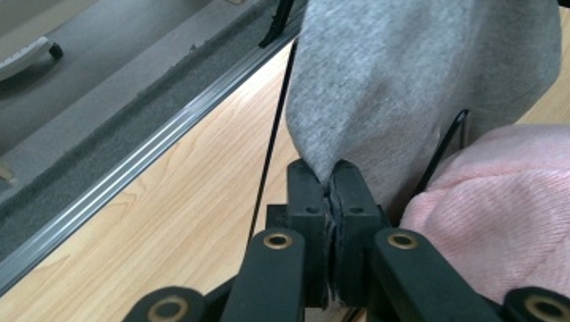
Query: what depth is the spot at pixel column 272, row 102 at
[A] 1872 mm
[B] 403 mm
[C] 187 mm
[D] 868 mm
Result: B
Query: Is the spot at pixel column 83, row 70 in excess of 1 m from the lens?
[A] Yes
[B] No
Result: A
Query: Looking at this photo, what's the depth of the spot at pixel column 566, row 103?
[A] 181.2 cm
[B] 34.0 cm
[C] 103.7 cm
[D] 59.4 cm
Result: B
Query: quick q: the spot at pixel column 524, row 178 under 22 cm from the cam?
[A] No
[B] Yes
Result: B
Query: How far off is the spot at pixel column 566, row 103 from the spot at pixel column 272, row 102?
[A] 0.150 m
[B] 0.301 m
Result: B
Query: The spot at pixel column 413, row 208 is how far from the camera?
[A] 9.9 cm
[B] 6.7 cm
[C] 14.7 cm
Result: C
